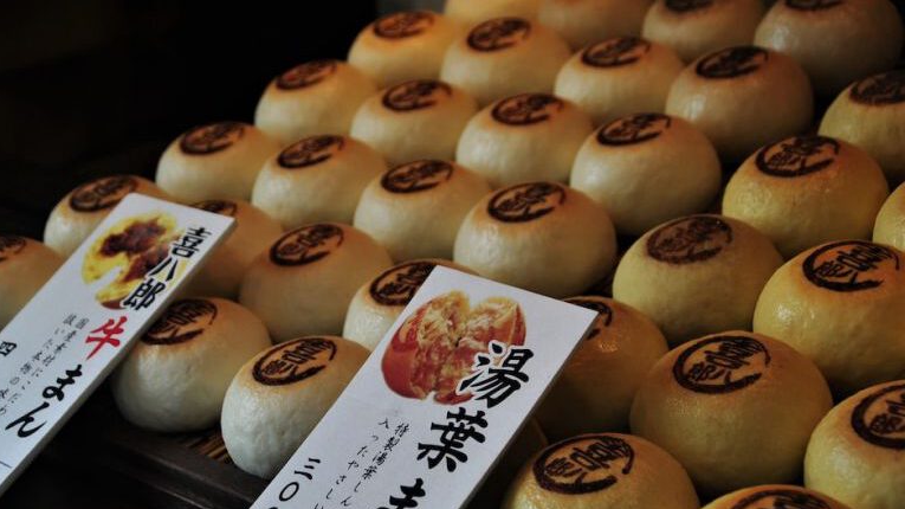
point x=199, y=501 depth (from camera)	34 inches
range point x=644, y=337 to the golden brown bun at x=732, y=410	3 inches
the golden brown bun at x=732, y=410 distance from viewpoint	31 inches
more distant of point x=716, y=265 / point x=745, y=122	point x=745, y=122
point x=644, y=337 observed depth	34 inches
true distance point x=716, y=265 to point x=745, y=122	7 inches
